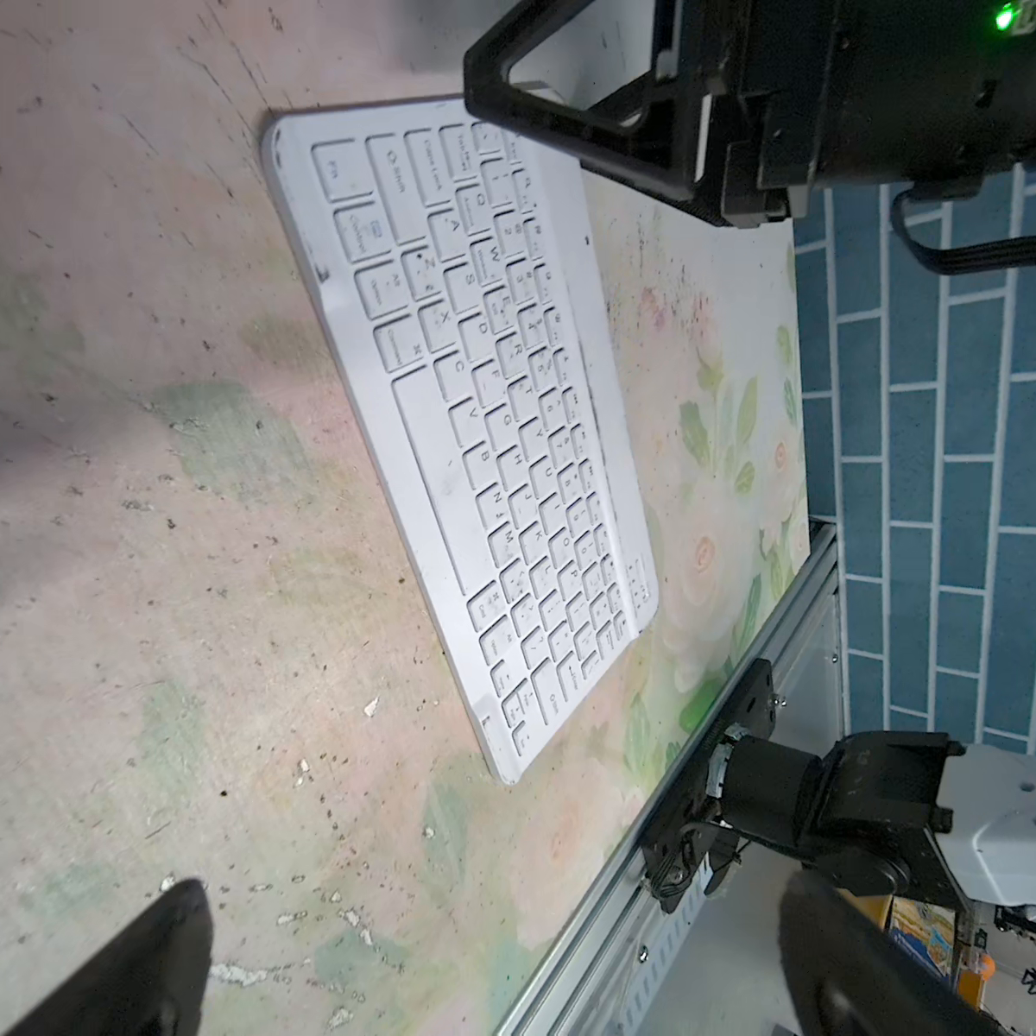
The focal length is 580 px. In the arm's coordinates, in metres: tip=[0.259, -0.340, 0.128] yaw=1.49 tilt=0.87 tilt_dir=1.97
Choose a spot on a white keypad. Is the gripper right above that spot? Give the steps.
White keypad: at (490, 429)
Going straight down, the gripper lands at: (223, 704)
Gap right in the picture ≈ 0.109 m
Gap up in the picture ≈ 0.080 m
Picture right, in the arm's axes = (cos(yaw), sin(yaw)) = (cos(1.49), sin(1.49)) = (0.081, 0.997)
Picture up, in the arm's axes = (-sin(yaw), cos(yaw)) = (-0.997, 0.081)
Move = gap right × picture right + gap up × picture up = 0.109 × (0.081, 0.997) + 0.080 × (-0.997, 0.081) = (-0.071, 0.115) m
Target = tip + move = (0.259, -0.340) + (-0.071, 0.115) = (0.188, -0.225) m
Length of the move = √((-0.071)² + 0.115²) = 0.135 m
Lined up (within 0.02 m)? 0.135 ≥ 0.02, so no
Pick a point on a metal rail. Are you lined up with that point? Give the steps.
Metal rail: at (620, 893)
Going straight down, the gripper lands at: (223, 704)
Gap right in the picture ≈ 0.226 m
Gap up in the picture ≈ -0.172 m
Picture right, in the arm's axes = (cos(yaw), sin(yaw)) = (cos(1.49), sin(1.49)) = (0.081, 0.997)
Picture up, in the arm's axes = (-sin(yaw), cos(yaw)) = (-0.997, 0.081)
Move = gap right × picture right + gap up × picture up = 0.226 × (0.081, 0.997) + (-0.172) × (-0.997, 0.081) = (0.190, 0.211) m
Target = tip + move = (0.259, -0.340) + (0.190, 0.211) = (0.449, -0.129) m
Length of the move = √(0.190² + 0.211²) = 0.284 m
Lined up (within 0.02 m)? 0.284 ≥ 0.02, so no
